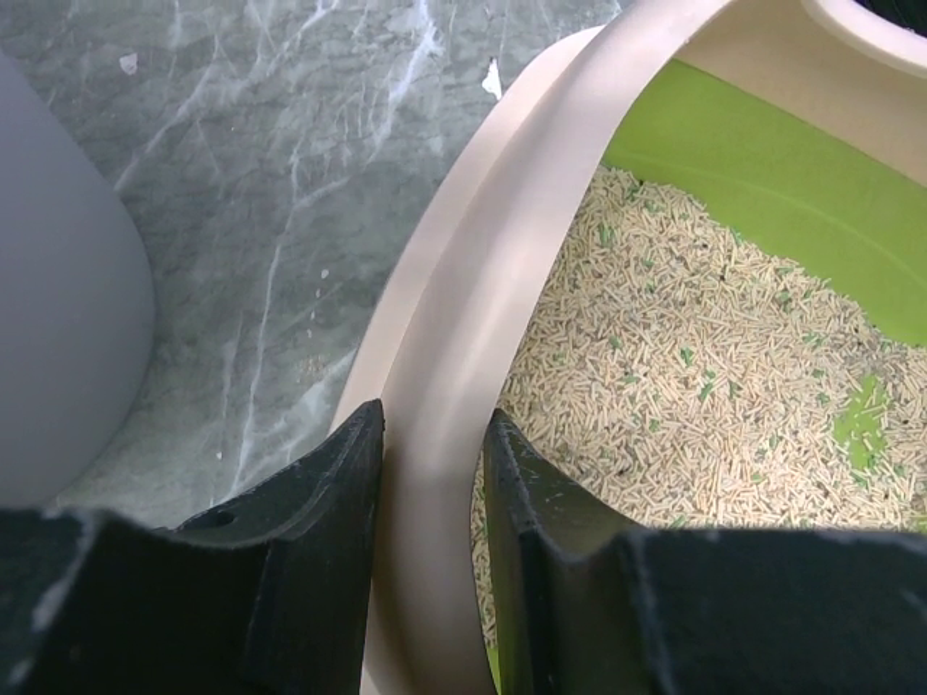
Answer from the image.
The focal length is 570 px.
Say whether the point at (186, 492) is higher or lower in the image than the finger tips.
Lower.
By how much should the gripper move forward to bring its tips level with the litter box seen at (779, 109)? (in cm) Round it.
17 centimeters.
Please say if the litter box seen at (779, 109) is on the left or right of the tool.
Right.
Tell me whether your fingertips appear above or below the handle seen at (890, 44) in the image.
Below.
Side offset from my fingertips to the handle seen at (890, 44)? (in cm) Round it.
Right by 15 centimeters.
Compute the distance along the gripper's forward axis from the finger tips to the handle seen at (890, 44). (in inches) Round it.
5 inches.
